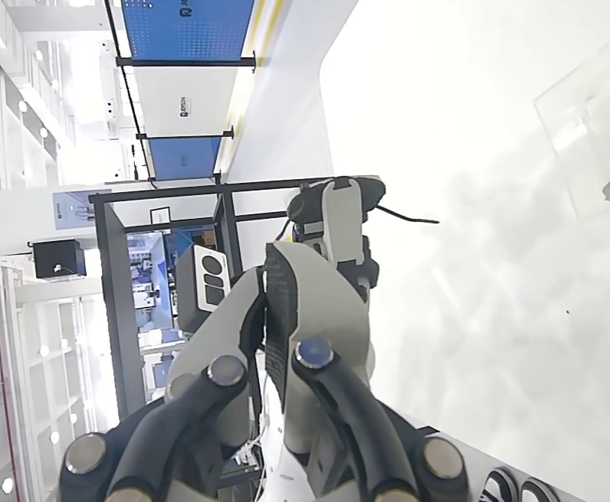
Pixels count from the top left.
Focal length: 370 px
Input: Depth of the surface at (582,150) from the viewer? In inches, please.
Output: Roughly 10.9 inches from the viewpoint.
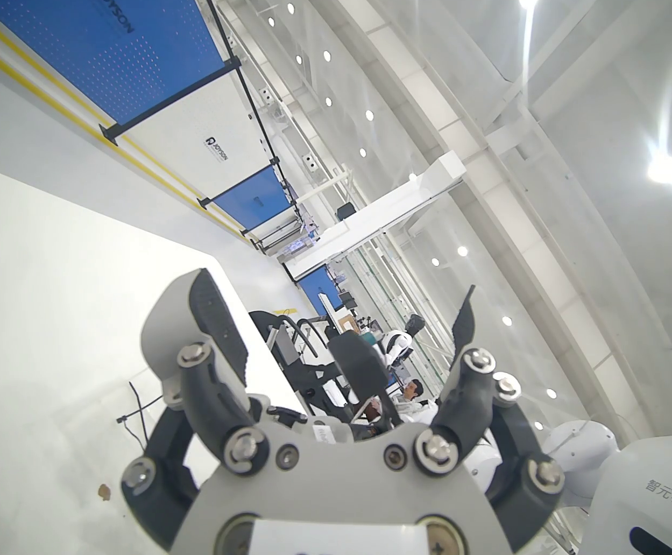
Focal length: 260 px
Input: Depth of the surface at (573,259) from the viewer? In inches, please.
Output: Roughly 145.0 inches from the viewpoint.
